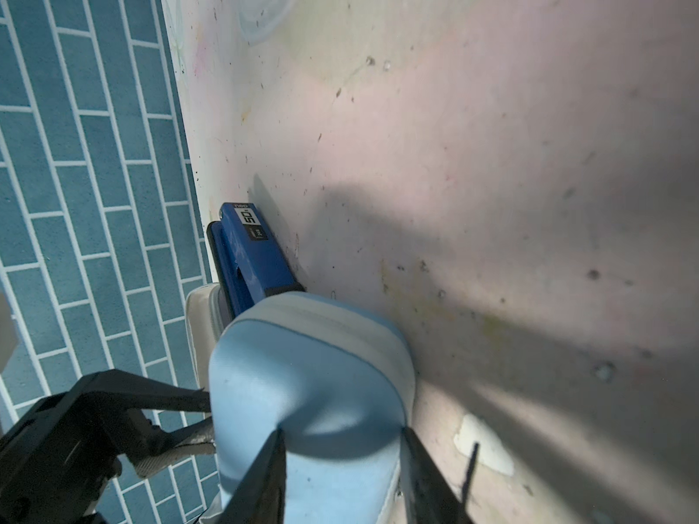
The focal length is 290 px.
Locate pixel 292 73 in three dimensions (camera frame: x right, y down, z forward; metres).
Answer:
(-0.029, -0.090, 0.152)

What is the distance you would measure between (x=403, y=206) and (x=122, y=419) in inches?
6.75

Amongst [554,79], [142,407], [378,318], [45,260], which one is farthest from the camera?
[45,260]

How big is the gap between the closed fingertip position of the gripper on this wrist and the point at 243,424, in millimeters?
32

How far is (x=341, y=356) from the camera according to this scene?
94 millimetres

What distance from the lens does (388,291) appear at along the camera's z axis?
12.0cm

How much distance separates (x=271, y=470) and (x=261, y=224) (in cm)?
16.5

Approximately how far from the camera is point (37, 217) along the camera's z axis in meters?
0.39

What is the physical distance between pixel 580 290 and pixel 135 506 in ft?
2.52

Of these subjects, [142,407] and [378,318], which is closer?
[378,318]

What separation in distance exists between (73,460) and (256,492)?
0.13m

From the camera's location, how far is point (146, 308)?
0.48m

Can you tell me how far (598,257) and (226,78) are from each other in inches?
10.67

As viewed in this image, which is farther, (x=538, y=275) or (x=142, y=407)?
(x=142, y=407)

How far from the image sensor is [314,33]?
0.13 metres

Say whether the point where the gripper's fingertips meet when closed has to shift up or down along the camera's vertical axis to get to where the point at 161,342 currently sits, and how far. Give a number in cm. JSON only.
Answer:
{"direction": "down", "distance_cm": 8.1}

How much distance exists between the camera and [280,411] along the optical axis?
0.09 meters

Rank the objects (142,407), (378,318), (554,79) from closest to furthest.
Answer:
(554,79), (378,318), (142,407)

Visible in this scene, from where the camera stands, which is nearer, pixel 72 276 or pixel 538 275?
pixel 538 275

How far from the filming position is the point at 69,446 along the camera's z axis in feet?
0.41

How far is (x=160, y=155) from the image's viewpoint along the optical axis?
0.46m

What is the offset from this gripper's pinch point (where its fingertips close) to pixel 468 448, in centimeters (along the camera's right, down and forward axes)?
(4.4, 0.6, 0.7)

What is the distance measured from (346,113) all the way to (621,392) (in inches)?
4.60

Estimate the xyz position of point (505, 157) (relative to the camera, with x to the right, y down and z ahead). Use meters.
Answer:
(0.039, -0.024, 0.076)

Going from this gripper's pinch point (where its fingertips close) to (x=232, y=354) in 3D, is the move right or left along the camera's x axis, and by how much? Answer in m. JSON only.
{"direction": "left", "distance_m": 0.036}

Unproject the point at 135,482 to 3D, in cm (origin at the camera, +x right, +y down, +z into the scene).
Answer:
(-39.9, 38.2, 51.5)

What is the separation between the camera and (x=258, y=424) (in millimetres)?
94
